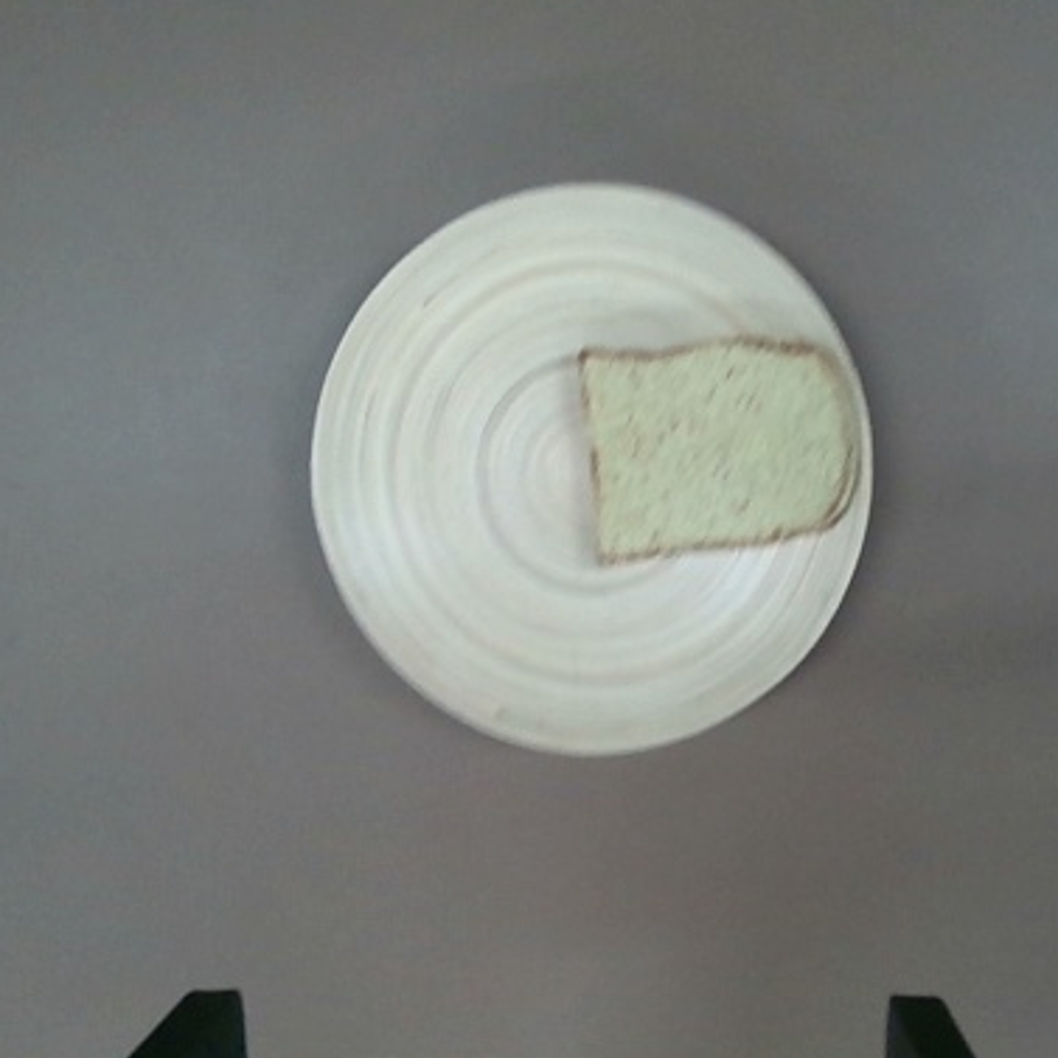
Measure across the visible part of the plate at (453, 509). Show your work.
Physical size ~ 31.3 cm
Edge pixels: (592, 183), (592, 753)
Apparent size = 753 - 183 = 570 px
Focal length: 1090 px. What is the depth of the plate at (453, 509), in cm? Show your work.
Distance from the camera = focal length * physical size / apparent size = 1090 * 31.3 / 570 = 59.9 cm
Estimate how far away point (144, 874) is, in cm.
67.6
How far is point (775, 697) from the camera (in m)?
0.65
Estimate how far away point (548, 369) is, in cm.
60.7
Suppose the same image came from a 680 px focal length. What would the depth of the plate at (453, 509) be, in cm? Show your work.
Distance from the camera = focal length * physical size / apparent size = 680 * 31.3 / 570 = 37.3 cm
